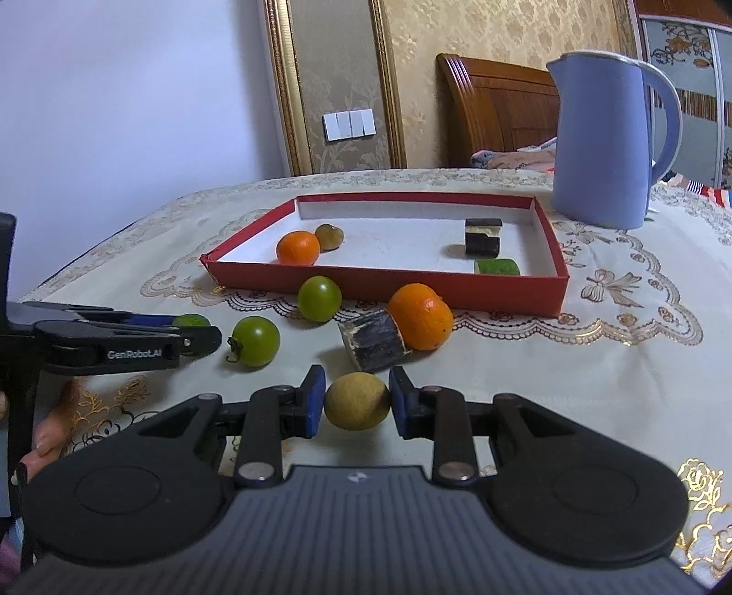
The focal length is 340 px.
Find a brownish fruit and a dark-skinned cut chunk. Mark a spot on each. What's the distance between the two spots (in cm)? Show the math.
Brownish fruit: pixel (330, 237), depth: about 35.6 cm
Dark-skinned cut chunk: pixel (373, 341), depth: about 19.1 cm
Difference across the image: about 9.2 cm
Depth difference = 35.6 - 19.1 = 16.5 cm
Total distance = sqrt(difference across the image^2 + depth difference^2) = sqrt(9.2^2 + 16.5^2) = 18.9 cm
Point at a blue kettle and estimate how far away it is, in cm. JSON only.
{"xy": [604, 142], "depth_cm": 30.9}
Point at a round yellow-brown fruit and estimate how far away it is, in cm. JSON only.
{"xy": [357, 401], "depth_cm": 12.4}
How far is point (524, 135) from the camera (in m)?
1.242
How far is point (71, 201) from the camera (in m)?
0.761
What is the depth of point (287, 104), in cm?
90.3
